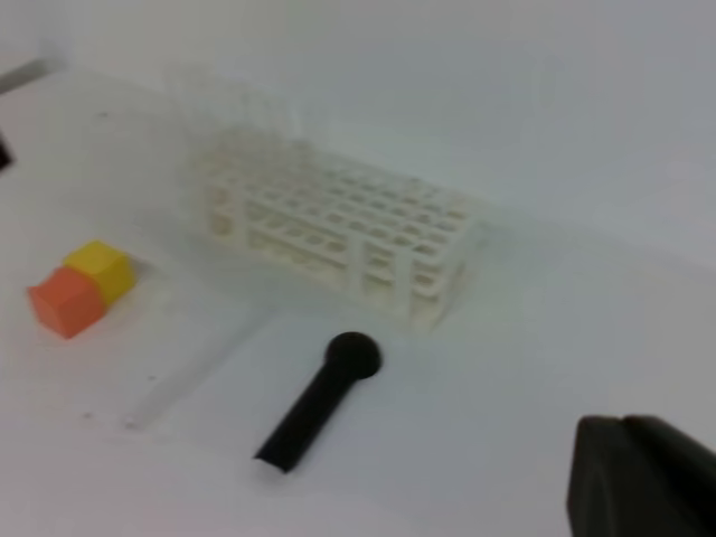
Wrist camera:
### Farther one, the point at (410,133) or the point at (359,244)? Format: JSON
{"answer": "point at (410,133)"}

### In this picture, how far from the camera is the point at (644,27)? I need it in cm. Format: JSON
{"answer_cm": 53.0}

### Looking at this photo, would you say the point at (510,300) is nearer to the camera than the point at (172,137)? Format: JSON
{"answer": true}

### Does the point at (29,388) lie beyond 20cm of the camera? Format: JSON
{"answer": true}

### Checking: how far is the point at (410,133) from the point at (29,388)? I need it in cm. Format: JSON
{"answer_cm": 43.1}

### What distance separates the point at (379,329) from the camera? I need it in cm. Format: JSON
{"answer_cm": 53.9}

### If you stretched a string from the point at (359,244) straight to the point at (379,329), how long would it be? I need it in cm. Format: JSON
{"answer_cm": 7.0}

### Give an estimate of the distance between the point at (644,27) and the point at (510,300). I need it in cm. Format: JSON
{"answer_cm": 23.5}

